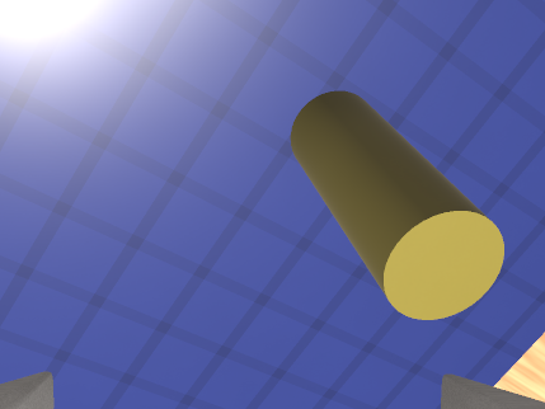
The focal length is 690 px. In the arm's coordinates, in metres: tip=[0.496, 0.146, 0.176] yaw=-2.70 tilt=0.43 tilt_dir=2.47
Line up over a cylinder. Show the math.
Cylinder: at (396, 208)
Where the gripper would land: (195, 214)
Gap right in the picture ≈ 0.039 m
Gap up in the picture ≈ 0.039 m
Picture right, in the arm's axes = (cos(yaw), sin(yaw)) = (cos(-2.70), sin(-2.70)) = (-0.904, -0.427)
Picture up, in the arm's axes = (-sin(yaw), cos(yaw)) = (0.427, -0.904)
Move = gap right × picture right + gap up × picture up = 0.039 × (-0.904, -0.427) + 0.039 × (0.427, -0.904) = (-0.019, -0.052) m
New position = tip + move = (0.496, 0.146) + (-0.019, -0.052) = (0.477, 0.094) m
Distance to move = √((-0.019)² + (-0.052)²) = 0.055 m
Lined up to begin with (within 0.02 m)? 0.055 ≥ 0.02, so no
